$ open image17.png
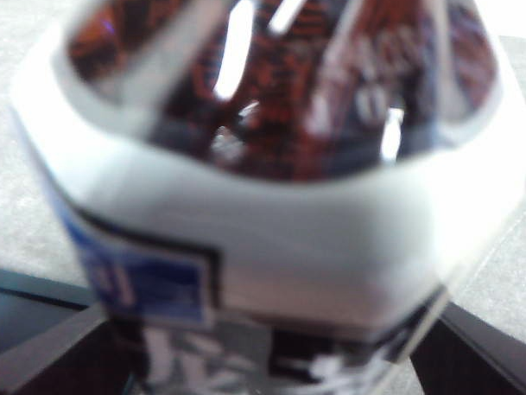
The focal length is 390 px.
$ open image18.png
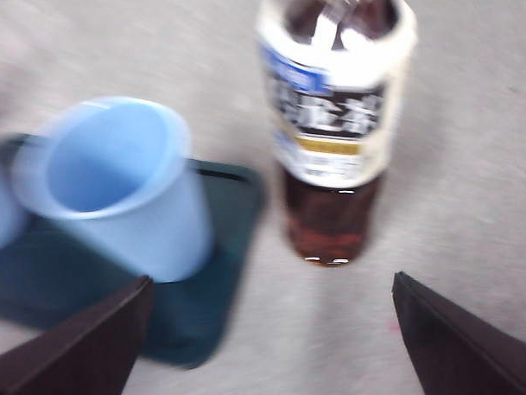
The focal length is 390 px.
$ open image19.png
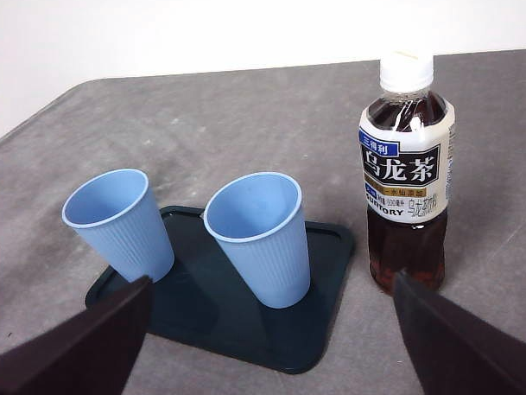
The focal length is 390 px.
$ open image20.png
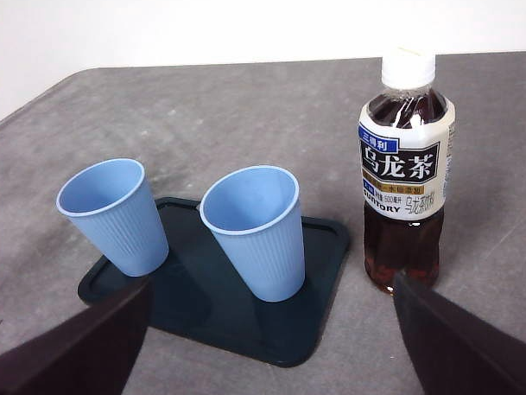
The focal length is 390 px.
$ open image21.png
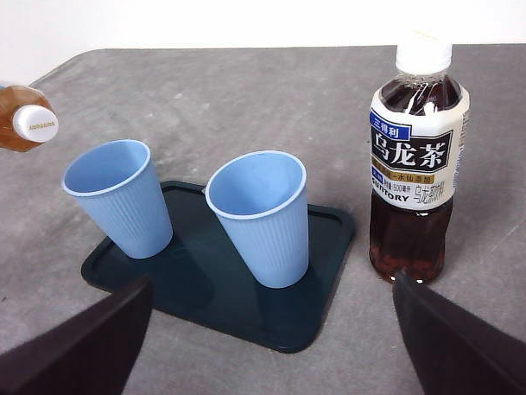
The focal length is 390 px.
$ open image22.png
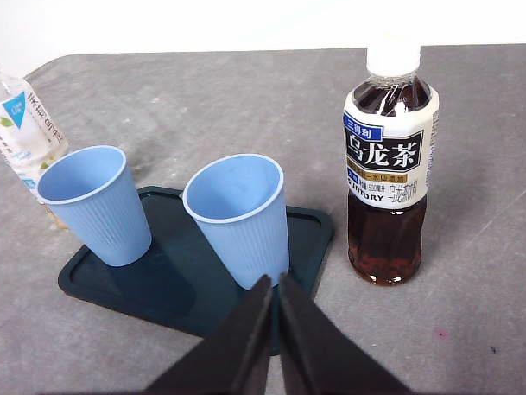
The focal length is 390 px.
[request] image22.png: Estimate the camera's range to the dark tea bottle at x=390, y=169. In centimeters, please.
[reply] 24.7cm
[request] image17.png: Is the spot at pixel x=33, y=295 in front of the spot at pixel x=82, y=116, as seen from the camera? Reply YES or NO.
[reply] YES
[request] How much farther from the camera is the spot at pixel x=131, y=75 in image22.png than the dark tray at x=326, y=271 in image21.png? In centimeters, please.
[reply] 43.6cm
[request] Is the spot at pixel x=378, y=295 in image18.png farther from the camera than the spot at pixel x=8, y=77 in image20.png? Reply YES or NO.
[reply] NO
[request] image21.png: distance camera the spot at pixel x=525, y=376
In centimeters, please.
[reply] 6.9cm
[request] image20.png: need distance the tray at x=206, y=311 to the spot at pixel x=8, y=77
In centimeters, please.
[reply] 95.8cm
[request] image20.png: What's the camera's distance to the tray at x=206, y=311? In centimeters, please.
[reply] 36.7cm
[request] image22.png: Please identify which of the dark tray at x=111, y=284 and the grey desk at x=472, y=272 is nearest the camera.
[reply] the grey desk
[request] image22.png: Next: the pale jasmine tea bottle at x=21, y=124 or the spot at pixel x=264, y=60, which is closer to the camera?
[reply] the pale jasmine tea bottle at x=21, y=124
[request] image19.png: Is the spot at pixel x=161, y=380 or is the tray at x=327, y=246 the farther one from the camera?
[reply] the tray at x=327, y=246
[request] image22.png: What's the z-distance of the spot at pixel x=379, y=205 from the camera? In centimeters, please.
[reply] 27.4cm
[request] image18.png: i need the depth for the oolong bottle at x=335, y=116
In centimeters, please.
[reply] 15.1cm
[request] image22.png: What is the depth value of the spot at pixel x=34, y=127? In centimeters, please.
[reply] 41.7cm
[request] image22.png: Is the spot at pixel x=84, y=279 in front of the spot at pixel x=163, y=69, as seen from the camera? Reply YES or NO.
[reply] YES
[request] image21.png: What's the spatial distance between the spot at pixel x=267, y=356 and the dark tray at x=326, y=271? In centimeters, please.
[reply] 9.0cm
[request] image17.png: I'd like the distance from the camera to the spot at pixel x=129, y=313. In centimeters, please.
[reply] 10.6cm
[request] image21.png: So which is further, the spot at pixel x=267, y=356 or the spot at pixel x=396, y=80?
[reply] the spot at pixel x=267, y=356
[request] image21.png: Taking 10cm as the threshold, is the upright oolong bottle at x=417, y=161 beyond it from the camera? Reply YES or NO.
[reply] YES
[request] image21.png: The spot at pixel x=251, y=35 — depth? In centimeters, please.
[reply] 76.0cm
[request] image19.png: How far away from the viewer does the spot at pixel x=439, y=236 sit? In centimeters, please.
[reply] 28.7cm
